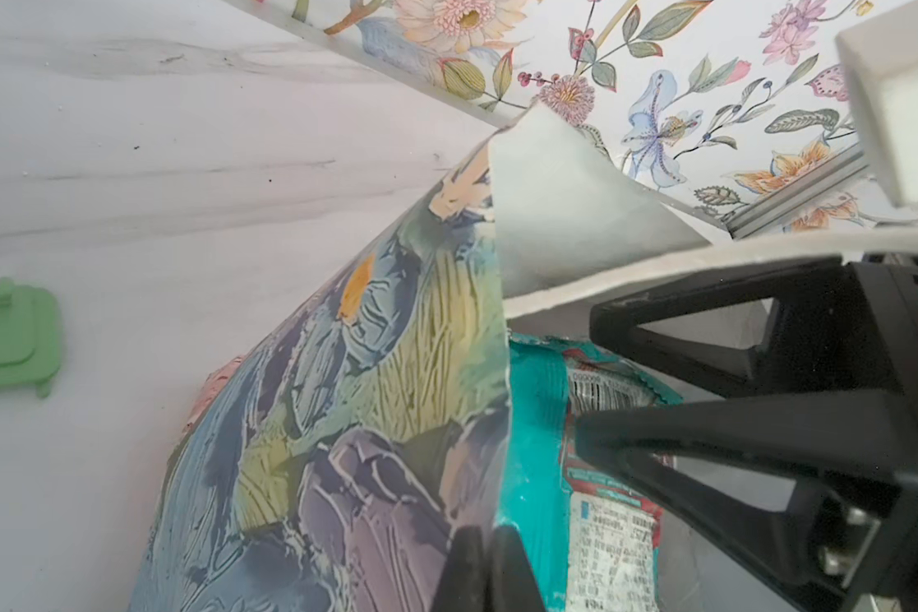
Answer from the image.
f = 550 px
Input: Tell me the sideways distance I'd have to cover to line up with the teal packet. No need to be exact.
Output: Approximately 3 cm right.
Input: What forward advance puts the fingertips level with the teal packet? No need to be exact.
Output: Approx. 6 cm.
